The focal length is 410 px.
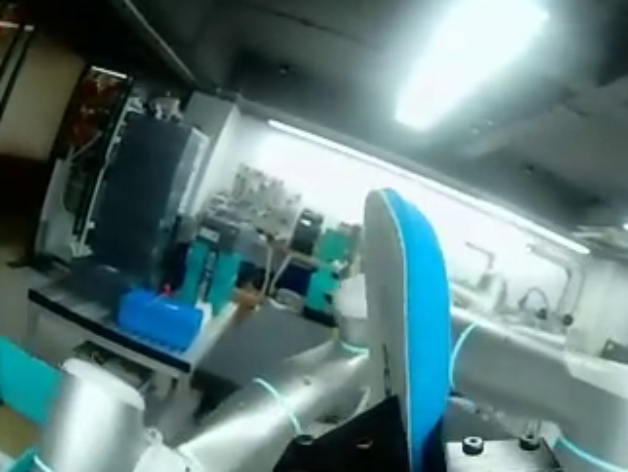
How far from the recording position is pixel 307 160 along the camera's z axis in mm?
5734

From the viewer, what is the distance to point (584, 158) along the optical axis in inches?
154.80

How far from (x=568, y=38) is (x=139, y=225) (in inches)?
112.83

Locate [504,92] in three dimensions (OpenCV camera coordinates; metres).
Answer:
(1.684, -1.365, 3.345)

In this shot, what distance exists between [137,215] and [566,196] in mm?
5528

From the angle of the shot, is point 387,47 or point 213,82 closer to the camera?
point 387,47

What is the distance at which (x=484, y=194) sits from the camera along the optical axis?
206.67 inches

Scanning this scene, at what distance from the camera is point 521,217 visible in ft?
17.230

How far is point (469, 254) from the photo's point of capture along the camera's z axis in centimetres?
542.1

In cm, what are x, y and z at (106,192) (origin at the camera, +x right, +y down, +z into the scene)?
(-95.9, -20.2, 169.5)

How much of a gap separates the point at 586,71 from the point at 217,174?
4.851 meters

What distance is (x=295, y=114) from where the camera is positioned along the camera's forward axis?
5.508 meters

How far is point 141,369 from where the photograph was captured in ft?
5.951

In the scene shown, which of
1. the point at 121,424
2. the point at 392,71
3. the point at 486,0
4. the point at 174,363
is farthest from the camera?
the point at 392,71

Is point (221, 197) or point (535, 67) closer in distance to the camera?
point (535, 67)

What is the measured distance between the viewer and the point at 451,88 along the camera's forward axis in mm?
2753

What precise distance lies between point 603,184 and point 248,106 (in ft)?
16.313

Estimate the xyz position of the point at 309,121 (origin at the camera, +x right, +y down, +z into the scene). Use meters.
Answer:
(-0.112, -1.545, 5.489)

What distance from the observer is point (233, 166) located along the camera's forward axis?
5856 mm

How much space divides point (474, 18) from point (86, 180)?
13.364 feet

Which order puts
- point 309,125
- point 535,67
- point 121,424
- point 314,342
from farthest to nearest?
1. point 309,125
2. point 535,67
3. point 314,342
4. point 121,424

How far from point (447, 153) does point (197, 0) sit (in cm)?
370.2

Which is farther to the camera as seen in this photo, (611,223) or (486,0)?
(611,223)
